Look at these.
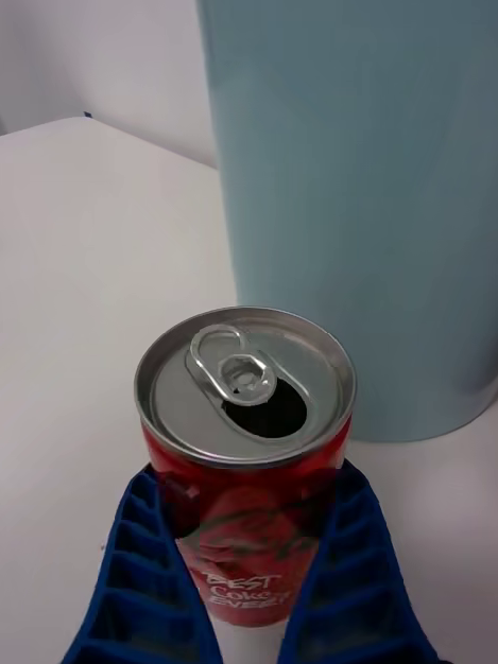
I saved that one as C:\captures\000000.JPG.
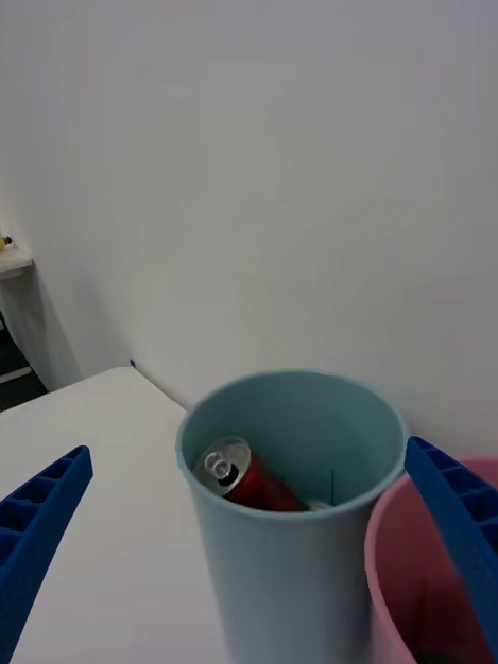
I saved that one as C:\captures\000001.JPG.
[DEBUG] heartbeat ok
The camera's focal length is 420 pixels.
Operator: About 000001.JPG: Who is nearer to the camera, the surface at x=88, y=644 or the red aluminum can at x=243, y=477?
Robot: The red aluminum can at x=243, y=477
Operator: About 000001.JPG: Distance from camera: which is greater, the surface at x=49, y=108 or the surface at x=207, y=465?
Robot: The surface at x=49, y=108
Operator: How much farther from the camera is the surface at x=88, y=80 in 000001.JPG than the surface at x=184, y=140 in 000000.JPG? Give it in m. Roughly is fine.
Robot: 0.15 m
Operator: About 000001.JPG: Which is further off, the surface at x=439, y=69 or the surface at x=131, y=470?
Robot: The surface at x=131, y=470
